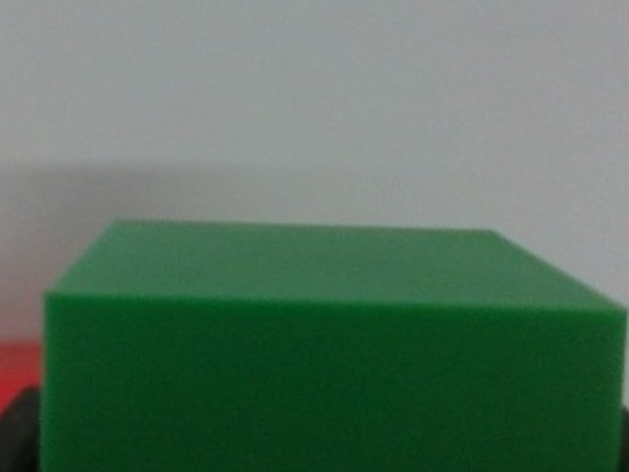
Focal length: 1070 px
What depth would a depth sensor at the camera report for the point at (77, 17) (inches)?
That's 10.4 inches.
Can you tell if the point at (615, 430) is more than 9 inches away from the camera? (Y/N)
N
Depth reading at the point at (399, 55) (inches)?
10.5 inches from the camera.
